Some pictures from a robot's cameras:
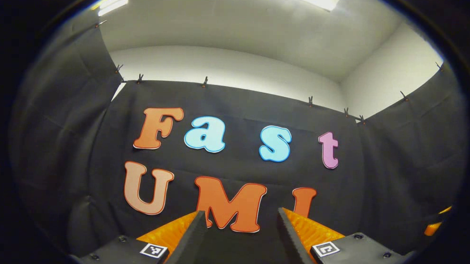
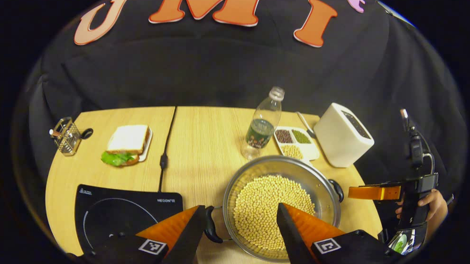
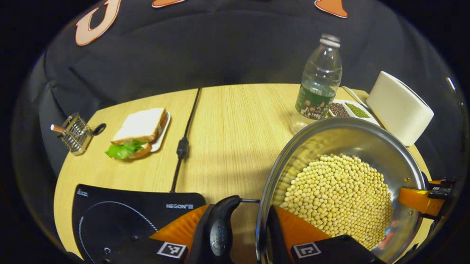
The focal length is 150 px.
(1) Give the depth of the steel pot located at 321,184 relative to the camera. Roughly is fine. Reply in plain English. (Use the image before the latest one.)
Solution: It's roughly 0.27 meters from the lens.
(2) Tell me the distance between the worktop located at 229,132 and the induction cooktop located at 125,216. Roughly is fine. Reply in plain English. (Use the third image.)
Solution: 0.24 meters
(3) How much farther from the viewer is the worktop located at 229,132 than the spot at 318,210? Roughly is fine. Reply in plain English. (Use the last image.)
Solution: By about 0.15 meters.
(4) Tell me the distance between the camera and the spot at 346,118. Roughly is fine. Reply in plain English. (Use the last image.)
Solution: I'd estimate 0.16 meters.
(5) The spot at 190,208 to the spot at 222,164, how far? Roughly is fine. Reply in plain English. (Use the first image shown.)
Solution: Somewhere around 0.27 meters.
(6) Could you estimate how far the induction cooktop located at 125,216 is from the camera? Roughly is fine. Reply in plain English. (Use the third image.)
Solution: Roughly 0.12 meters from the viewpoint.
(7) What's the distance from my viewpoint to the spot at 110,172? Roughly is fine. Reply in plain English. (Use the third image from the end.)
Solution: Maybe 0.56 meters.
